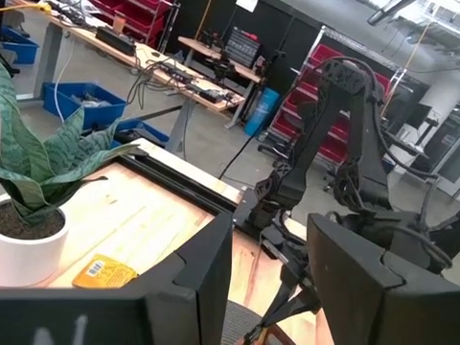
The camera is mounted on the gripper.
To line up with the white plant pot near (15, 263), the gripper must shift left.
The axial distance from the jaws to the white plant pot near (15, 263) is 8.0 in.
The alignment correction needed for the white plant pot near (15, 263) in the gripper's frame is 10.9 in to the left and 6.4 in down.
